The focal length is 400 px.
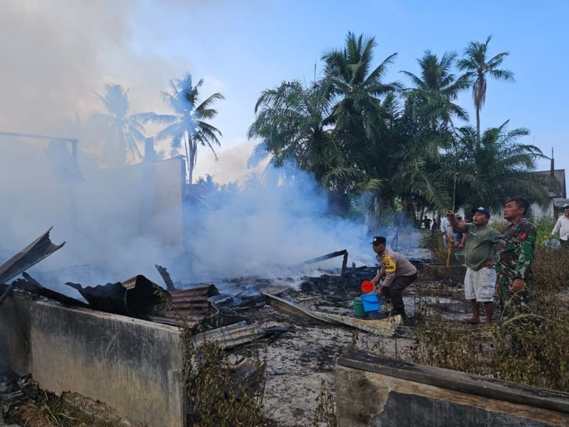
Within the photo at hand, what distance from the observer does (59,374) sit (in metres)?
3.99

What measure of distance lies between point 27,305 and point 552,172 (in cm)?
4513

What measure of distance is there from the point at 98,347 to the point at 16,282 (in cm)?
157

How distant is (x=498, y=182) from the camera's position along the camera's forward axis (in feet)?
66.8

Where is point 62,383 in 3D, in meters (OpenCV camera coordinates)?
(-2.21, 1.68, 3.96)

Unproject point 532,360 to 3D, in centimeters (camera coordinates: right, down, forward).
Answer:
(157, 93, 256)

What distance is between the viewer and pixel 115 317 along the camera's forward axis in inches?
135

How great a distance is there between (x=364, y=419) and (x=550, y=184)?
25.5 meters

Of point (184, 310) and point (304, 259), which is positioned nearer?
point (184, 310)

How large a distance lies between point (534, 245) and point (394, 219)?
12.9m

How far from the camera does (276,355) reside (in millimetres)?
4945

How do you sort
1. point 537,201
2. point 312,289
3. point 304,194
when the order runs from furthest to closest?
point 537,201 > point 304,194 > point 312,289

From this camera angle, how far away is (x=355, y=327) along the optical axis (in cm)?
593

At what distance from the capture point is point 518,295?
440cm

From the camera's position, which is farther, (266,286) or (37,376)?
(266,286)

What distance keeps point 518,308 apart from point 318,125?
1450 cm

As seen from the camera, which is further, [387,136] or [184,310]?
[387,136]

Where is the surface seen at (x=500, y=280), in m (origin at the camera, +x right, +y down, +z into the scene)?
(2.55, 0.79, 4.78)

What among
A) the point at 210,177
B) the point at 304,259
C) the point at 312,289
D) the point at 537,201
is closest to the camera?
the point at 312,289

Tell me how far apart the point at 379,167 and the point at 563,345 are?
16.1 metres

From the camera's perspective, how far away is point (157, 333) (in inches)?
119

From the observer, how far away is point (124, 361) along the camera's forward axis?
330cm

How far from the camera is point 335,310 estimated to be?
740 centimetres
